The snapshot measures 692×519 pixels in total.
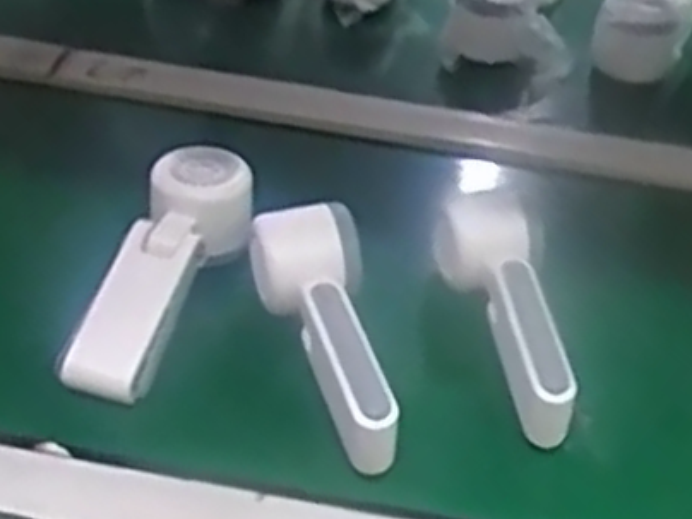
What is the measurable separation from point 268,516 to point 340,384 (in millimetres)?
69

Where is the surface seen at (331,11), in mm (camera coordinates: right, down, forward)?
(-11, -183, 872)

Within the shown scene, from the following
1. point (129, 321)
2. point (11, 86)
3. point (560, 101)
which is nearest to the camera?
point (129, 321)

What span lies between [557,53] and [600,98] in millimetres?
63

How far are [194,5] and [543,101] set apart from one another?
26.7 centimetres

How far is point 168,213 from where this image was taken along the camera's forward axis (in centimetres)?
64.3

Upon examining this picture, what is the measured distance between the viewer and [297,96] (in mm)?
759

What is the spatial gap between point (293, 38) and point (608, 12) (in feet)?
0.769

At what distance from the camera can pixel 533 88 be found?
83.4cm

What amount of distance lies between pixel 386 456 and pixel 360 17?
1.349 feet

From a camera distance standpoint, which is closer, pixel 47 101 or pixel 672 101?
pixel 47 101

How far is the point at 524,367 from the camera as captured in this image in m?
0.580

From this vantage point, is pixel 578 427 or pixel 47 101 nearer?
pixel 578 427

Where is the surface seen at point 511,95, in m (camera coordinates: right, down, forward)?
(0.118, -0.118, 0.841)

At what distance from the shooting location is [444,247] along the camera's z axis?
0.650 meters

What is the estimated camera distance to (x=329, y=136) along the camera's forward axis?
77.4 centimetres

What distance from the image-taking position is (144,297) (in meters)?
0.614

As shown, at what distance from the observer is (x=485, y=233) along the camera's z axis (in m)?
0.634

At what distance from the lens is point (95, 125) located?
0.787m

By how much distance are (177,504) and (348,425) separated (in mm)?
88

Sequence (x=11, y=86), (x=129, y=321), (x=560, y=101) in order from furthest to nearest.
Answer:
1. (x=560, y=101)
2. (x=11, y=86)
3. (x=129, y=321)

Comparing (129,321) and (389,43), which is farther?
(389,43)

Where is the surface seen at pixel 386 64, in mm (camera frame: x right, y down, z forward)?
(31, -152, 917)
